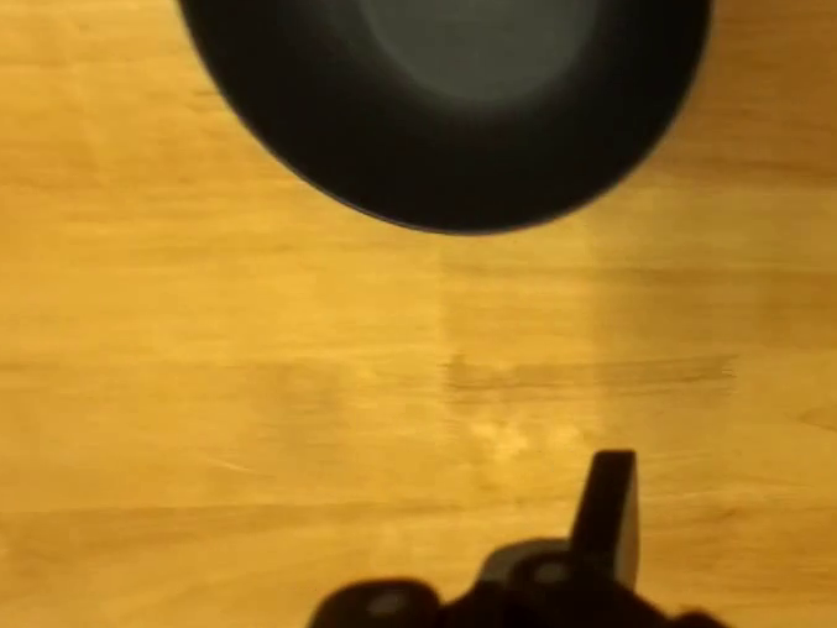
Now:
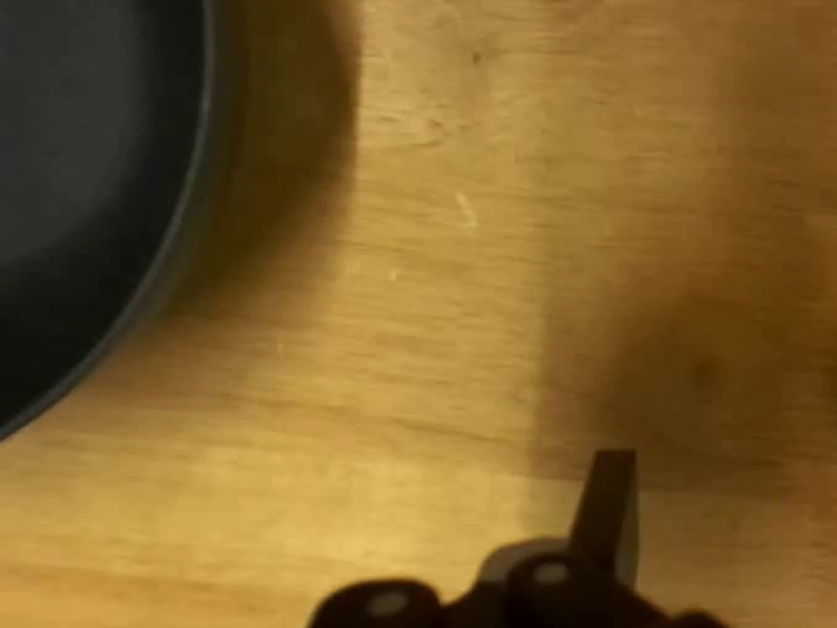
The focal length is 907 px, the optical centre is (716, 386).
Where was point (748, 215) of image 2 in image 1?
out of view
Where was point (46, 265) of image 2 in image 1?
[552, 91]
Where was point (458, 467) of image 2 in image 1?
[777, 187]
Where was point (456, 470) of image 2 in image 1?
[776, 188]
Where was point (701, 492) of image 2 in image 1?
out of view
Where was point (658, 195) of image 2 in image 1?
out of view
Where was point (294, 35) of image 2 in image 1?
out of view
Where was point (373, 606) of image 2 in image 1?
on the gripper
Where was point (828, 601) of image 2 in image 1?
out of view
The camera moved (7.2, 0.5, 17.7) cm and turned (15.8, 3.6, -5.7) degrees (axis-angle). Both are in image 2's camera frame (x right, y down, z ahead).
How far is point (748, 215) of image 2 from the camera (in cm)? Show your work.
Same point in image 1: out of view, so can't triangulate
Depth ≈ 23.4 cm
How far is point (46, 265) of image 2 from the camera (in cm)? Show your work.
Same point in image 1: (552, 91)
Lens distortion: small
With the camera's turn undone = (552, 91) rotated by (-15.8, -3.6, 5.7) degrees = (519, 332)
Disparity in x = 519 − 46 = 473 px
Pixels from centre = 519 − 716 = -197 px
Depth = (focal length × move right − pixels from centre × move ahead) / disparity = (907 × 7.2 − (-197) × 17.7) / 473 = (6530.4 − (-3486.9)) / 473 = 10017.3 / 473 = 21.2 cm
